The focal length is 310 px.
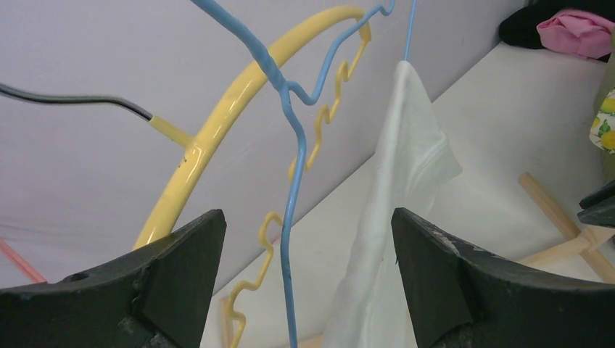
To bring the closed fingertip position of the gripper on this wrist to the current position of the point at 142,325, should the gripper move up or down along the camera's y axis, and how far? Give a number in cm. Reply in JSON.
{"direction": "down", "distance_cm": 1.8}

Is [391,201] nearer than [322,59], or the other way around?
[391,201]

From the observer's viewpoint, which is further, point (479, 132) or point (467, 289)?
point (479, 132)

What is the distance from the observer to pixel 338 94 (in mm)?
508

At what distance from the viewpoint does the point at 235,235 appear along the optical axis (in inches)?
22.69

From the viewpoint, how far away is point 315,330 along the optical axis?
0.527 meters

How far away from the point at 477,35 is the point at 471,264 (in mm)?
736

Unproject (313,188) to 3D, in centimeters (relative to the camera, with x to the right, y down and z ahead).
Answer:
(0.2, 2.8, 63.2)

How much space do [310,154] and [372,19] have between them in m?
0.242

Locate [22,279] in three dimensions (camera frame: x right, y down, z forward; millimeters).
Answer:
(-368, 133, 394)

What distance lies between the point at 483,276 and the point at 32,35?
391 millimetres

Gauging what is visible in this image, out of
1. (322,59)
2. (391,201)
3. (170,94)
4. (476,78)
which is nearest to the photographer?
(391,201)

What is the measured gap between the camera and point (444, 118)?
2.174 ft

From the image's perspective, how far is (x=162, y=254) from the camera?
8.8 centimetres

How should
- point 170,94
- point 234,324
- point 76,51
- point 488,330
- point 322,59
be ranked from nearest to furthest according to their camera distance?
1. point 488,330
2. point 76,51
3. point 170,94
4. point 322,59
5. point 234,324

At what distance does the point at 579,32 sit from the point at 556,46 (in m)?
0.057

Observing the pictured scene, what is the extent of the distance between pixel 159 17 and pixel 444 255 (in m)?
0.363

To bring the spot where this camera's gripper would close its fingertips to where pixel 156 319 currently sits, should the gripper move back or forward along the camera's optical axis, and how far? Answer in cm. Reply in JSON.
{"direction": "back", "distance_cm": 6.8}

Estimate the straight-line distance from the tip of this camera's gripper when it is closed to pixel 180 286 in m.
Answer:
0.067

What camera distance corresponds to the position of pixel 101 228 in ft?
1.378

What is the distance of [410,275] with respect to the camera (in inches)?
4.77

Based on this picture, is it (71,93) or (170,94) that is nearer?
(71,93)

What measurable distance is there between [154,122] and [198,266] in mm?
313

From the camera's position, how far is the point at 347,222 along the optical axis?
2.019ft

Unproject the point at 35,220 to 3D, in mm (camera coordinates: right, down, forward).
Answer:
(-327, 53, 366)

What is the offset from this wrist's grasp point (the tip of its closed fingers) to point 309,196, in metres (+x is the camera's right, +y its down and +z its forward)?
(-0.004, 0.024, 0.486)

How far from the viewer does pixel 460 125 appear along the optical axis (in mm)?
640
